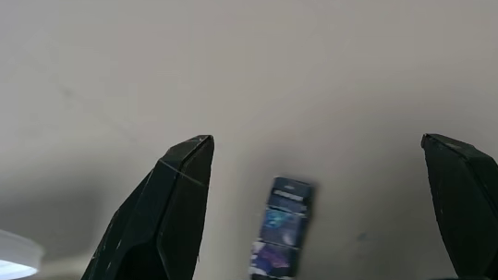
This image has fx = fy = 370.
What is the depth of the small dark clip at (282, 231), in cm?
14.5
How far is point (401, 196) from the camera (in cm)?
15.5
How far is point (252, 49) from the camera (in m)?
0.19
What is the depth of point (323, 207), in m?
0.16
